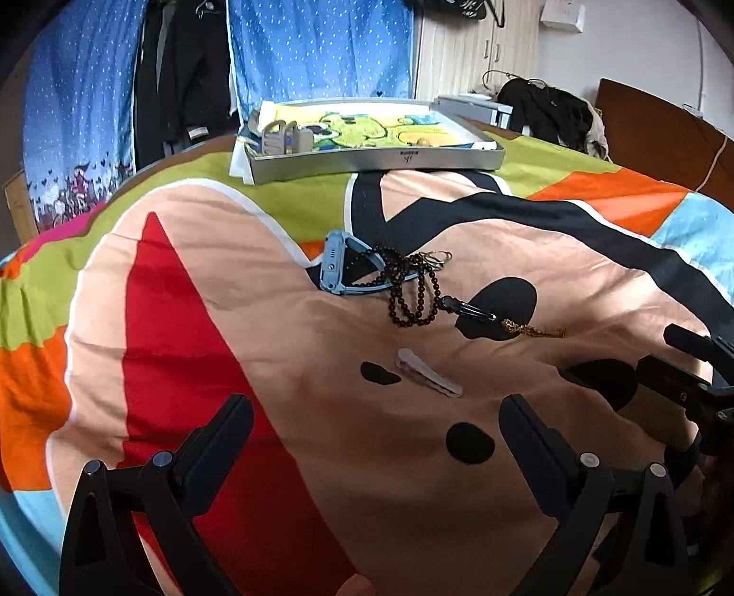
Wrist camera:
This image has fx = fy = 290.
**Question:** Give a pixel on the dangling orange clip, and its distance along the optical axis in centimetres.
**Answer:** I can't spot any dangling orange clip.

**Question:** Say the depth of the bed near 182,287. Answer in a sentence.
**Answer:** The depth at the bed near 182,287 is 23.3cm.

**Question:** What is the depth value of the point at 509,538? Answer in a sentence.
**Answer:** From the lens, the point at 509,538 is about 9.4cm away.

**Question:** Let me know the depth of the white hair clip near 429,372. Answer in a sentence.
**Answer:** The white hair clip near 429,372 has a depth from the camera of 20.6cm.

